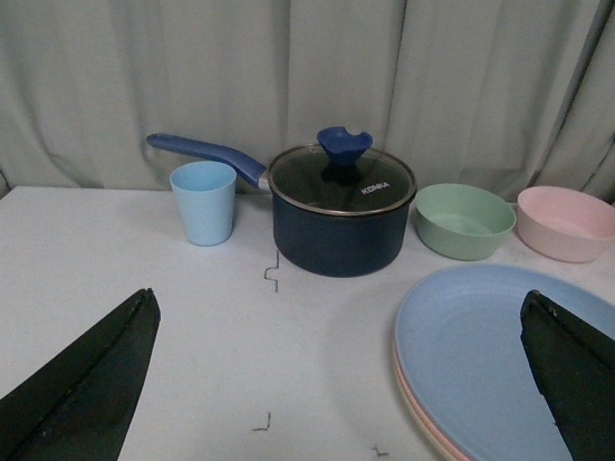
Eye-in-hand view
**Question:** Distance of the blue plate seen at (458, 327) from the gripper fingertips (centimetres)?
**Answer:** 36.9 cm

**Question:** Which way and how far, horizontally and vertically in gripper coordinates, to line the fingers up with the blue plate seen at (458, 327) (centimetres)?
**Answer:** 15.1 cm to the right, 24.7 cm down

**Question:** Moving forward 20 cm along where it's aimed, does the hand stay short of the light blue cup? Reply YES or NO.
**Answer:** YES

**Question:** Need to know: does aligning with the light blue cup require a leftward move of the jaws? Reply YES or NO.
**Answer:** YES

